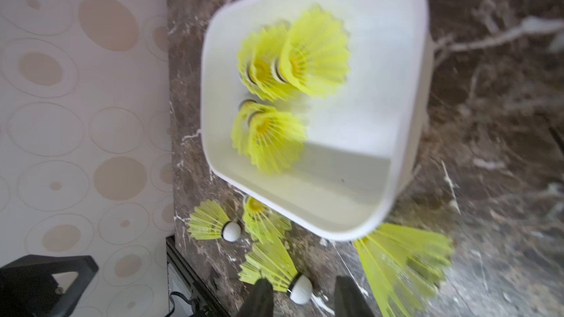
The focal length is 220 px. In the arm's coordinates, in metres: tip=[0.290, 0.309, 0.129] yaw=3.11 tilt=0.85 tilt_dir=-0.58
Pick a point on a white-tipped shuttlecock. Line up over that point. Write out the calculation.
White-tipped shuttlecock: at (272, 267)
Going straight down, the gripper lands at: (382, 239)
Offset right in the picture ≈ -0.128 m
Offset up in the picture ≈ -0.067 m
Picture right, in the arm's axes = (cos(yaw), sin(yaw)) = (cos(3.11), sin(3.11)) = (-1.000, 0.032)
Picture up, in the arm's axes = (-sin(yaw), cos(yaw)) = (-0.032, -1.000)
Move = offset right * picture right + offset up * picture up = -0.128 * (-1.000, 0.032) + (-0.067) * (-0.032, -1.000) = (0.130, 0.063) m
New position = tip + move = (0.290, 0.309) + (0.130, 0.063) = (0.420, 0.372) m
Length of the move = sqrt(0.130^2 + 0.063^2) = 0.144 m
Lined up before the move (within 0.02 m)? 0.144 >= 0.02, so no
